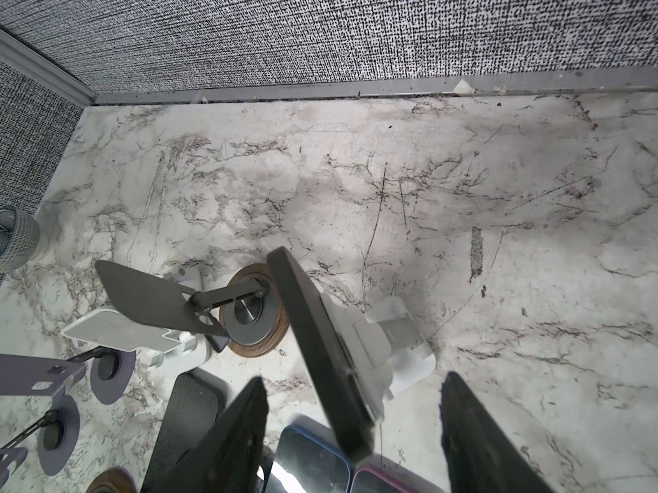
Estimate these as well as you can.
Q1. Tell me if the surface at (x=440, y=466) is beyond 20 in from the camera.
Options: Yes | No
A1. No

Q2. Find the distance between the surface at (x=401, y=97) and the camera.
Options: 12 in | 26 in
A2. 12 in

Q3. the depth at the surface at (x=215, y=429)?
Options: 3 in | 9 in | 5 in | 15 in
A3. 3 in

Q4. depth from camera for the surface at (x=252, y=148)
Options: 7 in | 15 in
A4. 15 in

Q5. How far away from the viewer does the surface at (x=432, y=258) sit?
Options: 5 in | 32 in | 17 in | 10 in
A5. 10 in

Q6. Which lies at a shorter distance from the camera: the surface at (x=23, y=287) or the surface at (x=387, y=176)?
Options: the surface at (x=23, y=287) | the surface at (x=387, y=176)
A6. the surface at (x=387, y=176)

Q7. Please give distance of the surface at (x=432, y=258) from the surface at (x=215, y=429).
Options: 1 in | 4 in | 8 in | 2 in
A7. 8 in

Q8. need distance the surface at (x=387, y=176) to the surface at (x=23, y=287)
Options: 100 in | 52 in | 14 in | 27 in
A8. 27 in

